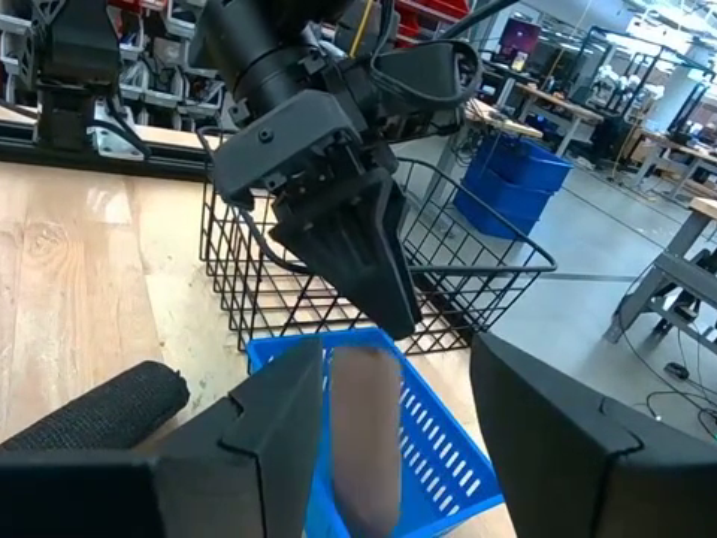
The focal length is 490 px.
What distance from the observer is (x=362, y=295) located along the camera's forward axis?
0.773 ft

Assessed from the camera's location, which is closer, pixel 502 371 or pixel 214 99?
pixel 502 371

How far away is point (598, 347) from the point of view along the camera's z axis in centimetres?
226.3

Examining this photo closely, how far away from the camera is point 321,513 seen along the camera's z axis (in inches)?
9.13

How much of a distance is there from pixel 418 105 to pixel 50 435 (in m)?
0.254

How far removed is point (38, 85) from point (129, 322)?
30.7cm

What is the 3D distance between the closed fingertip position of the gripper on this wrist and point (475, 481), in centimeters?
21.6

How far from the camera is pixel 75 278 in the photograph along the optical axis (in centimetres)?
39.4

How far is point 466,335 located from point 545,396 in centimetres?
44.1

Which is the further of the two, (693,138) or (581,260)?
(693,138)

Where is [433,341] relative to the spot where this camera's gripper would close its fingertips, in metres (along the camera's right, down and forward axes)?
(0.068, 0.054, 0.380)

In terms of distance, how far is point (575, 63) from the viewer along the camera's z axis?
4.537 meters

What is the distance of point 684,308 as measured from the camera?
8.288 ft

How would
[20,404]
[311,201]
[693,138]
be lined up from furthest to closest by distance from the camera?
1. [693,138]
2. [20,404]
3. [311,201]

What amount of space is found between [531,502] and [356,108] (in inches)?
8.13

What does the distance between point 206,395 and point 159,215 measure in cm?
25.7

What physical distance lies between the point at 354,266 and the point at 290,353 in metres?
0.140

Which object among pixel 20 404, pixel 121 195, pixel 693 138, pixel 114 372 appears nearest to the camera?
pixel 20 404

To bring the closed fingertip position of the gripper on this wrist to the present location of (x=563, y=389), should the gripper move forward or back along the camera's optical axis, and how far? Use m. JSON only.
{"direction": "back", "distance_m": 0.033}

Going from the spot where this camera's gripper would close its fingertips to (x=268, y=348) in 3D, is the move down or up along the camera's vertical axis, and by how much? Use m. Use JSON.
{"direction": "down", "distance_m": 0.034}

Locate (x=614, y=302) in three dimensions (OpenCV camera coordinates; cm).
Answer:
(146.6, 19.3, 277.3)

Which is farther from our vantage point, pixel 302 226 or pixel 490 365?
pixel 302 226

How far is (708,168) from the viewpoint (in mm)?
4396

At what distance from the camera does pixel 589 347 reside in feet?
7.320

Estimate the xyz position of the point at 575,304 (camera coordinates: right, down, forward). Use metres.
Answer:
(1.167, 0.189, 2.604)

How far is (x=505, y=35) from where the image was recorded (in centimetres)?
461.4

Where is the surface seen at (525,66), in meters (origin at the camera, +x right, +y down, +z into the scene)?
(1.591, -1.936, 4.618)
